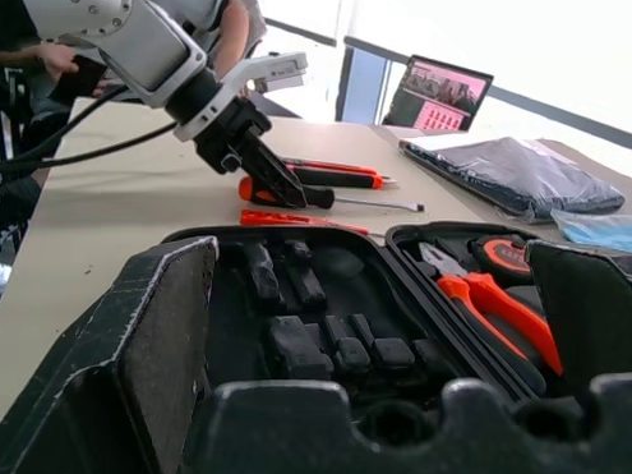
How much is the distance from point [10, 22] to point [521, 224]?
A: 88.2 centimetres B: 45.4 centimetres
B: 45.4 centimetres
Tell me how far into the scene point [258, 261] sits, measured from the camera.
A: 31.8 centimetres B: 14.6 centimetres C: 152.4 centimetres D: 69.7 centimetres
A: 31.8 centimetres
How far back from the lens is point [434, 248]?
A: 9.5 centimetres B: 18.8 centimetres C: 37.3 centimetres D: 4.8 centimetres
C: 37.3 centimetres
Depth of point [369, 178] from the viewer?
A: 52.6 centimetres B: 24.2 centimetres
A: 52.6 centimetres
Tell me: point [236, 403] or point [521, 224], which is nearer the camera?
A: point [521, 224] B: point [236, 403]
B: point [236, 403]
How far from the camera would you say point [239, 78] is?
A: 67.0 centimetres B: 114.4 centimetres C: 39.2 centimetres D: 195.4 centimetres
C: 39.2 centimetres
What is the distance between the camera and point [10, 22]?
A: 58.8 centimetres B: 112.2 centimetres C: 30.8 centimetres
C: 30.8 centimetres
